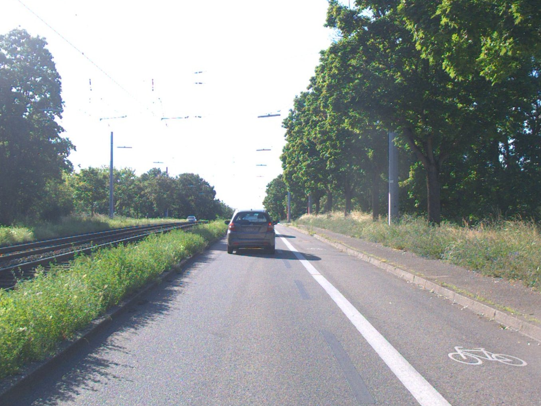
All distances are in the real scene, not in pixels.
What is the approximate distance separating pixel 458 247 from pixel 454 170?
16231 mm

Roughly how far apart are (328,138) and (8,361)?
32.3 m

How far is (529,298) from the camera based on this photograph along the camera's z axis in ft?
34.0

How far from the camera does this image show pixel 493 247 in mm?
15105

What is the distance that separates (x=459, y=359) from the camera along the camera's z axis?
6.81m

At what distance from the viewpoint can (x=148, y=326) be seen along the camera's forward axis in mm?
8343

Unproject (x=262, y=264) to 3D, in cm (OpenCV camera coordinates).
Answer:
(-21, 163, 1805)

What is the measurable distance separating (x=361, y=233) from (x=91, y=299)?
25.6 m

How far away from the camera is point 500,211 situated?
32153 mm

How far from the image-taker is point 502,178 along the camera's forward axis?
3015 cm

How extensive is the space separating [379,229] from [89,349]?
2366 cm

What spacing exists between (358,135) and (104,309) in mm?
26222

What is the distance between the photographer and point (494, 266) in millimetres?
14012

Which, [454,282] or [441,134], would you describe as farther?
[441,134]

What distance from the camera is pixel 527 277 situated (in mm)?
12437

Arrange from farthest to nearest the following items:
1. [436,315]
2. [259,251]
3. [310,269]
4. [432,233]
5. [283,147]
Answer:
[283,147]
[259,251]
[432,233]
[310,269]
[436,315]

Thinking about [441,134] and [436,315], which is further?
[441,134]

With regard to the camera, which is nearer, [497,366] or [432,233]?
[497,366]

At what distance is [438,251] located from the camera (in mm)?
19106

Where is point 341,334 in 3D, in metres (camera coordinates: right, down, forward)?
(0.87, 1.55, 7.95)

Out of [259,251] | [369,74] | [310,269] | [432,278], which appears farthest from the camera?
[369,74]

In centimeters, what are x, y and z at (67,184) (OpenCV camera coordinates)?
(-2429, -209, 7739)

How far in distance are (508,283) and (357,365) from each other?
704cm
